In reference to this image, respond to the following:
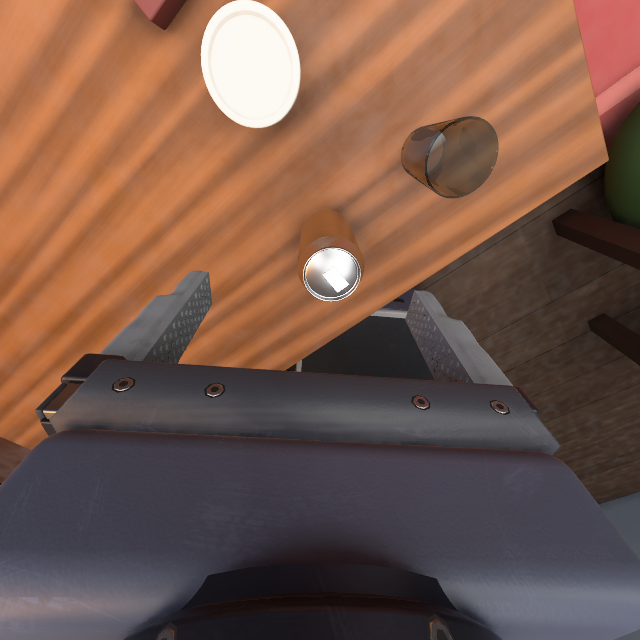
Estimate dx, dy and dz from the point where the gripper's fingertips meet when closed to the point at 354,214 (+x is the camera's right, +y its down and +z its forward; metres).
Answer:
(0.047, -0.118, 0.199)

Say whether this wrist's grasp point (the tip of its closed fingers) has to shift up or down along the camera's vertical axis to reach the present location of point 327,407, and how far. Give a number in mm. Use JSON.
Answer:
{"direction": "down", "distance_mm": 33}

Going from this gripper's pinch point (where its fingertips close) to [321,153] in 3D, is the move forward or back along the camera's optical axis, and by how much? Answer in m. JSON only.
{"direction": "forward", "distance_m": 0.162}

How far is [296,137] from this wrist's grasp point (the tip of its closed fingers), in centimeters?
24.1

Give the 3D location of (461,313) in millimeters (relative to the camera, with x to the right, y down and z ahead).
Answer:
(542, -25, 1123)

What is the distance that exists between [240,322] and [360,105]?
31.2 cm

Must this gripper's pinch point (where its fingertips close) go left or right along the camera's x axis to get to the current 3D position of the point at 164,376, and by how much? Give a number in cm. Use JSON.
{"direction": "left", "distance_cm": 3.4}

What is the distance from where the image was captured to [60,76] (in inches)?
11.23

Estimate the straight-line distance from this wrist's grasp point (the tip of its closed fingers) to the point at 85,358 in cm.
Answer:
10.4

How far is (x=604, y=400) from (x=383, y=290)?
5.500 ft

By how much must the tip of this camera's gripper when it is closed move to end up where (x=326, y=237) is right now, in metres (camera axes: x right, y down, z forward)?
(0.010, -0.061, 0.097)

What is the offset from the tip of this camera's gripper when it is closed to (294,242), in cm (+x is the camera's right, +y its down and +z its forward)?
(-2.9, -8.8, 21.6)

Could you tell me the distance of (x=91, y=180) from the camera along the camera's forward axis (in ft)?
1.099

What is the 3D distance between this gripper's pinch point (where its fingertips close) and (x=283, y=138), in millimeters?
242

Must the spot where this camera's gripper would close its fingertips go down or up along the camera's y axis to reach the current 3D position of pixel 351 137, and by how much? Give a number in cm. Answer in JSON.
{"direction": "up", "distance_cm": 18.5}

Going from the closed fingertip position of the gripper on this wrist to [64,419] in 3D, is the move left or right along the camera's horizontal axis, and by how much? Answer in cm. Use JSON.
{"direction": "left", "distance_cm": 4.7}

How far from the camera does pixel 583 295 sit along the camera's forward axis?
3.584 ft

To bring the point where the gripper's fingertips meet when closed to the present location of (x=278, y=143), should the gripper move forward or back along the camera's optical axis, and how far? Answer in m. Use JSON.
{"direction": "forward", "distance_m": 0.156}

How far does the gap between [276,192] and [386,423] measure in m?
0.336

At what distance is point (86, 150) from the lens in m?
0.319
